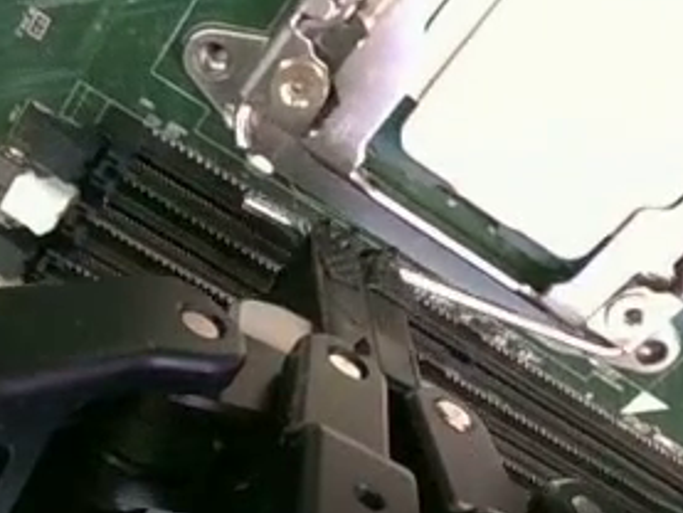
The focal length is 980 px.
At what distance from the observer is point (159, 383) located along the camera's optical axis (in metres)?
0.10

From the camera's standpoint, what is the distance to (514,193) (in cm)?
15.7

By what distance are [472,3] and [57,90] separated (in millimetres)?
65

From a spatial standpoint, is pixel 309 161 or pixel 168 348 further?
pixel 309 161

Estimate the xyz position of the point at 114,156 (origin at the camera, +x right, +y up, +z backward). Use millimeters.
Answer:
(-34, 15, -147)

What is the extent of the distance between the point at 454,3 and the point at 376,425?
0.07m

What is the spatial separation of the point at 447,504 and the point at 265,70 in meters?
0.07

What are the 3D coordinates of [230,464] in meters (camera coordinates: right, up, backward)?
(-0.013, -0.024, -0.110)

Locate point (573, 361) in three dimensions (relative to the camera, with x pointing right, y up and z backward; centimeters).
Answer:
(4.2, -1.9, -18.1)

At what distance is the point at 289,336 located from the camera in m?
0.13

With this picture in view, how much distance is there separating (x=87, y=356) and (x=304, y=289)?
0.181 ft

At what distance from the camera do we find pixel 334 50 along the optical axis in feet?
0.49

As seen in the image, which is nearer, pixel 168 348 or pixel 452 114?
pixel 168 348

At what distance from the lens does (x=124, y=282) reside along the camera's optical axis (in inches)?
4.32

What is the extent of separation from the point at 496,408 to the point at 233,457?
86 mm

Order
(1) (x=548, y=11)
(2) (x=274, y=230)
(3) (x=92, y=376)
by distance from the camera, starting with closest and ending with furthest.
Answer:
(3) (x=92, y=376) < (1) (x=548, y=11) < (2) (x=274, y=230)

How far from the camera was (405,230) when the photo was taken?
0.548 ft

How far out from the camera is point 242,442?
11.0 centimetres

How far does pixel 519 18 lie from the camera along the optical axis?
0.470ft

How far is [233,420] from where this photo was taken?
109 mm

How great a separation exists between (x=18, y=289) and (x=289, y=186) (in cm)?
7.1

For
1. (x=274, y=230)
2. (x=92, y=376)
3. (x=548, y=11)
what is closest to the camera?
(x=92, y=376)

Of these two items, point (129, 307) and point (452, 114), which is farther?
point (452, 114)
